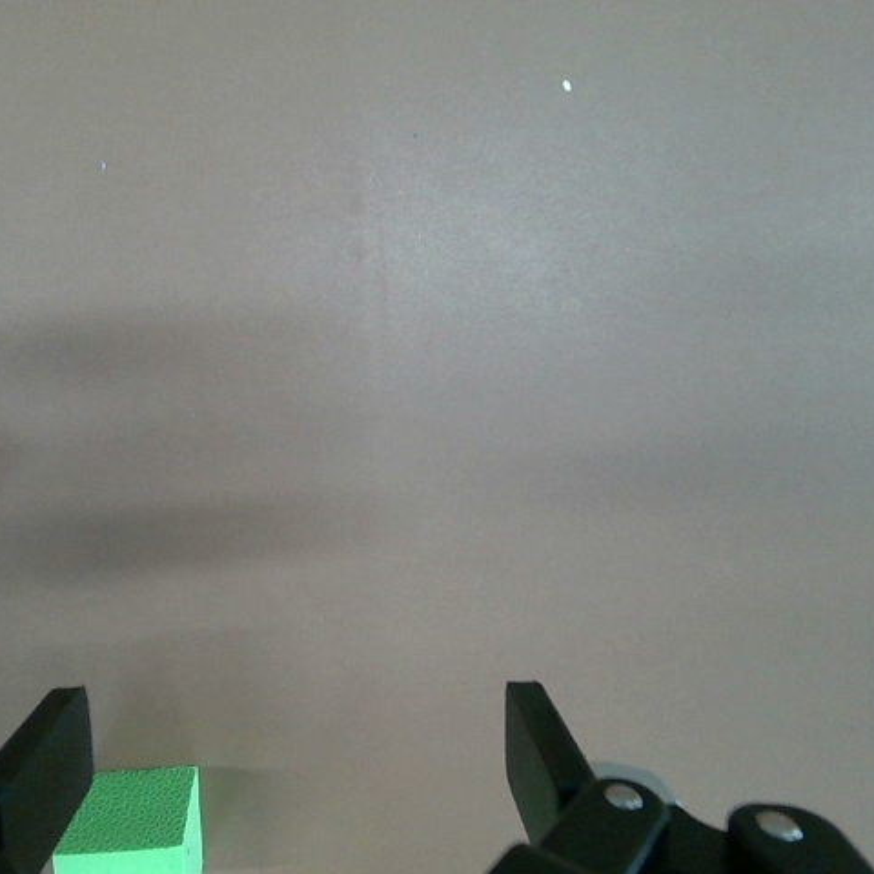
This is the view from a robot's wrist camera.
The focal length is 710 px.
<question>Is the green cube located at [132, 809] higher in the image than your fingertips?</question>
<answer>no</answer>
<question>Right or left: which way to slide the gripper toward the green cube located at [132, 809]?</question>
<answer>left</answer>
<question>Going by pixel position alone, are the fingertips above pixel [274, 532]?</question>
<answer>no</answer>
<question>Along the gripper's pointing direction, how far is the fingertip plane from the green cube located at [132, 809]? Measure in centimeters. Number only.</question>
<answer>17.3</answer>
